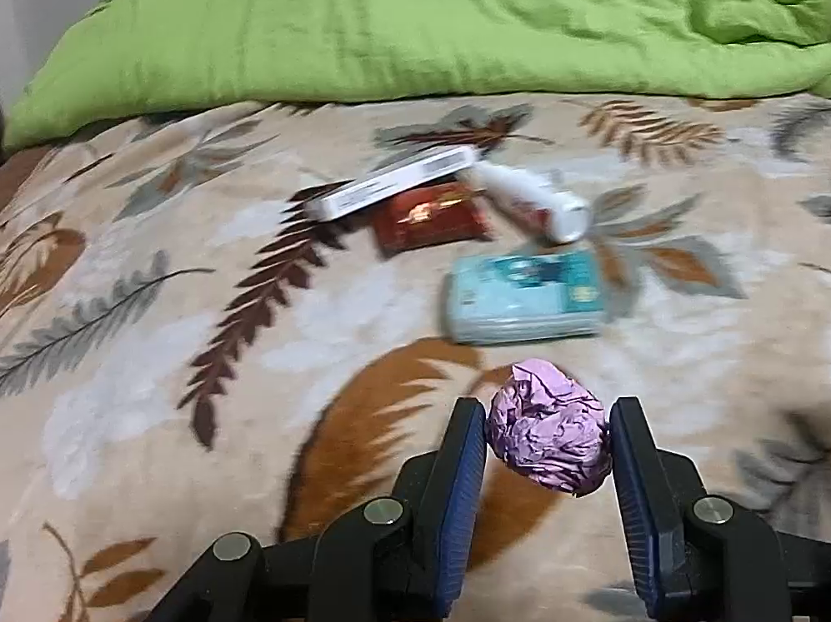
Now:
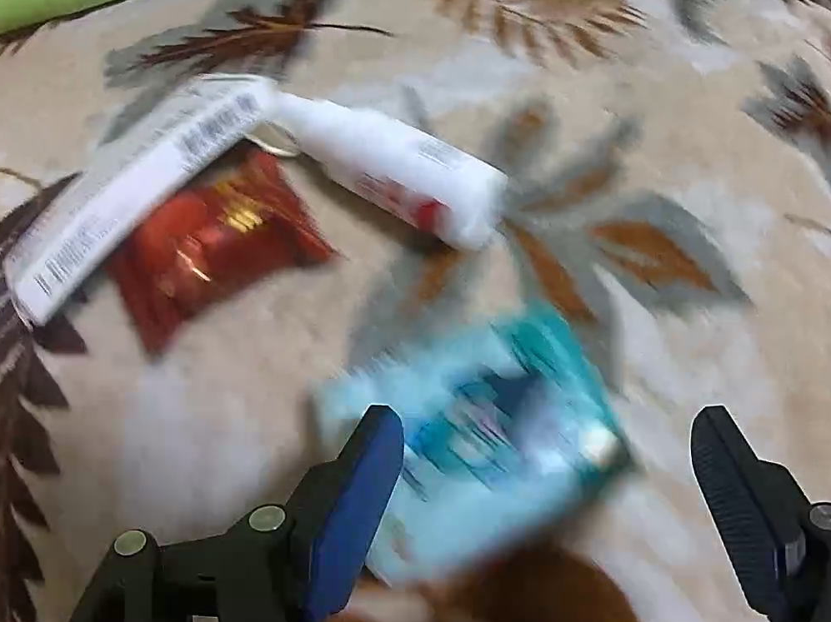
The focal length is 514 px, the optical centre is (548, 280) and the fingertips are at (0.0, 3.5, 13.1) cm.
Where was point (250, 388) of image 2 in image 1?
[429, 279]
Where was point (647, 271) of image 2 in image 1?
[674, 272]
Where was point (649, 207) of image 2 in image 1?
[686, 241]
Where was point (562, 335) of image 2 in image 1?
[603, 289]
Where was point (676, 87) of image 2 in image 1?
[735, 180]
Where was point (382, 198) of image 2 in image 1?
[523, 212]
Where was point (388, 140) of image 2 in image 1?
[531, 183]
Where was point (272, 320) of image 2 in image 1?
[451, 255]
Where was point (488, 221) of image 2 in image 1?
[579, 230]
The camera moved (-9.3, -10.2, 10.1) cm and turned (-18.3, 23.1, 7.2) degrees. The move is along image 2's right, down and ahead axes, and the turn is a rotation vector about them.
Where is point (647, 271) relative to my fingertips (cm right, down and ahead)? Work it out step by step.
In image 1: (674, 272)
Lens distortion: small
Corrected for the turn = (674, 272) rotated by (18.3, -23.1, -7.2) degrees = (450, 97)
Shift in x = 450 - 647 = -197 px
Pixels from centre = 450 - 548 = -98 px
Depth = (focal length · move right - pixels from centre · move ahead) / shift = (514 · (-9.3) - (-98) · 10.1) / (-197) = (-4780.2 - (-989.8)) / (-197) = -3790.4 / (-197) = 19.2 cm
Right of the camera = (x - centre x) · depth / focal length = (647 - 548) · 19.2 / 514 = 3.7 cm
Down from the camera = (y - centre y) · depth / focal length = (271 - 280) · 19.2 / 514 = -0.3 cm
Offset = (right, down, depth) - fingertips = (3.7, -0.3, 19.2) - (0.0, 3.5, 13.1) = (3.7, -3.8, 6.1) cm
Is that point where the fingertips would close? no
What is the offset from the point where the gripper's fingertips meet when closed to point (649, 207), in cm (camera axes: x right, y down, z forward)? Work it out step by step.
In image 1: (686, 241)
Lens distortion: small
Corrected for the turn = (686, 241) rotated by (18.3, -23.1, -7.2) degrees = (459, 62)
Shift in x = 459 - 649 = -190 px
Pixels from centre = 459 - 548 = -89 px
Depth = (focal length · move right - pixels from centre · move ahead) / shift = (514 · (-9.3) - (-89) · 10.1) / (-190) = (-4780.2 - (-898.9)) / (-190) = -3881.3 / (-190) = 20.4 cm
Right of the camera = (x - centre x) · depth / focal length = (649 - 548) · 20.4 / 514 = 4.0 cm
Down from the camera = (y - centre y) · depth / focal length = (207 - 280) · 20.4 / 514 = -2.9 cm
Offset = (right, down, depth) - fingertips = (4.0, -2.9, 20.4) - (0.0, 3.5, 13.1) = (4.0, -6.4, 7.3) cm
Is that point where the fingertips would close? no
